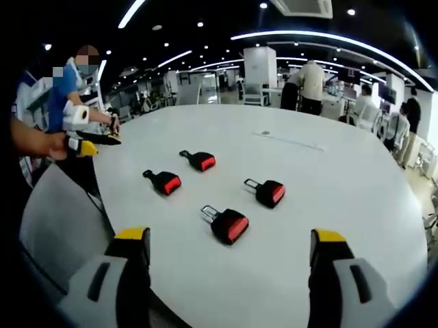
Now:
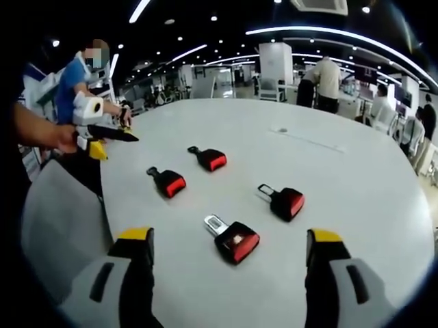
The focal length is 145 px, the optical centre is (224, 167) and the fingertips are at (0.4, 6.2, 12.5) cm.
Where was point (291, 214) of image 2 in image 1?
[273, 201]
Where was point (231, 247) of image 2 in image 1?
[225, 230]
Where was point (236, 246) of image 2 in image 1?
[229, 228]
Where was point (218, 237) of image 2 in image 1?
[213, 223]
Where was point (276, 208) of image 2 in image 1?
[260, 198]
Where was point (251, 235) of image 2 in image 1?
[241, 218]
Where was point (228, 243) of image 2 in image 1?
[222, 227]
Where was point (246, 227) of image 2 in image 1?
[237, 213]
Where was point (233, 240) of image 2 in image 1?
[226, 224]
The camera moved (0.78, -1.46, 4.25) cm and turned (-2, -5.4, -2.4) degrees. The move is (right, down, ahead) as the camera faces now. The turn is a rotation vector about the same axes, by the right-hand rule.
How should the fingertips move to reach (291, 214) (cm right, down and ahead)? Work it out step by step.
In image 1: (273, 201)
Lens distortion: too large to triangulate
Depth ≈ 19.5 cm
Right of the camera ≈ 10.1 cm
Down from the camera ≈ 7.2 cm
Offset = (right, down, depth) - fingertips = (10.1, 7.2, 19.5) - (0.4, 6.2, 12.5) = (9.7, 1.0, 7.0) cm
Between the fingers? no
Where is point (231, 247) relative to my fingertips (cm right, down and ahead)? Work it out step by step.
In image 1: (225, 230)
Lens distortion: too large to triangulate
Depth ≈ 16.0 cm
Right of the camera ≈ 0.9 cm
Down from the camera ≈ 10.0 cm
Offset = (right, down, depth) - fingertips = (0.9, 10.0, 16.0) - (0.4, 6.2, 12.5) = (0.5, 3.8, 3.5) cm
Between the fingers? no
